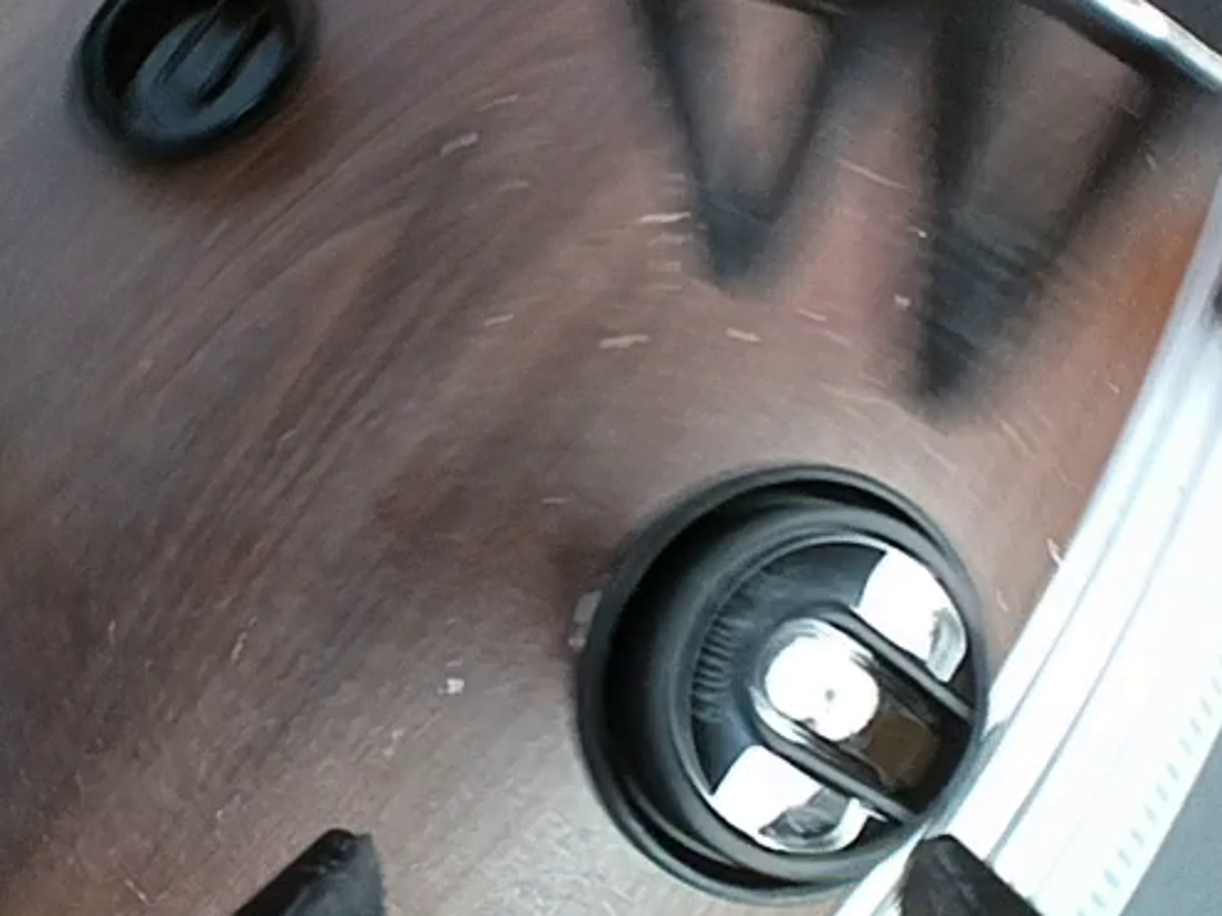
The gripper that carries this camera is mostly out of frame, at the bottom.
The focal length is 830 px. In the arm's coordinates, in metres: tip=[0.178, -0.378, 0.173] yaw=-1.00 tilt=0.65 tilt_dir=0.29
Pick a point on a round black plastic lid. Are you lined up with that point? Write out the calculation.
Round black plastic lid: pixel (198, 45)
Spot straight below the gripper: (585, 799)
Error right in the picture ≈ -0.136 m
Error up in the picture ≈ 0.227 m
Picture right, in the arm's axes = (cos(yaw), sin(yaw)) = (cos(-1.00), sin(-1.00)) = (0.540, -0.841)
Picture up, in the arm's axes = (-sin(yaw), cos(yaw)) = (0.841, 0.540)
Move = error right · picture right + error up · picture up = -0.136 · (0.540, -0.841) + 0.227 · (0.841, 0.540) = (0.117, 0.237) m
New position = tip + move = (0.178, -0.378) + (0.117, 0.237) = (0.295, -0.141) m
Distance to move = √(0.117² + 0.237²) = 0.264 m
Lined up (within 0.02 m)? 0.264 ≥ 0.02, so no
